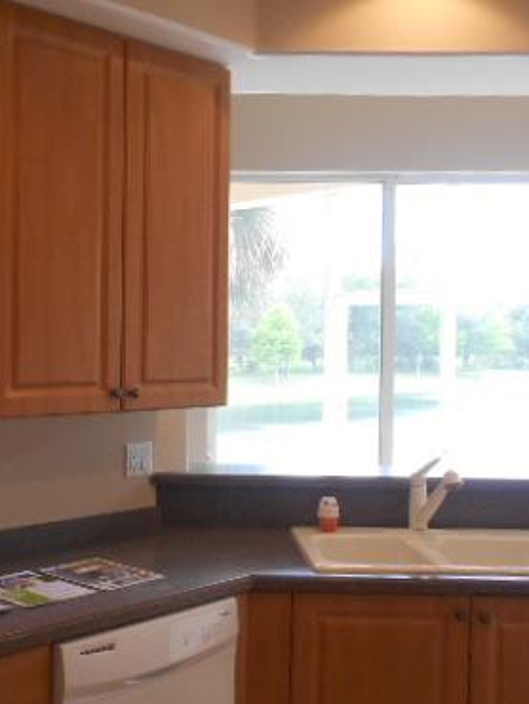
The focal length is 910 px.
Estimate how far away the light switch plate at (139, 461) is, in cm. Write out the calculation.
Opposite edges: (138, 441), (138, 476)
Actual size ≈ 11.9 cm
Size in pixels = 476 − 441 = 35 px
Distance = focal length × actual size / size in pixels = 910 × 11.9 / 35 = 309.4 cm
